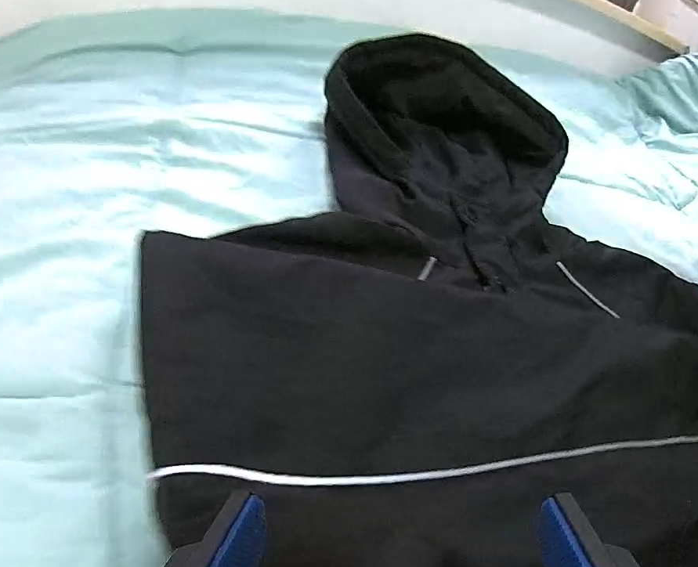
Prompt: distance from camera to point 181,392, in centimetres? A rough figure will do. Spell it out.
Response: twenty-one centimetres

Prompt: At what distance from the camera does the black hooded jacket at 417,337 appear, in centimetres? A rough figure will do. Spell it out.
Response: twenty-seven centimetres

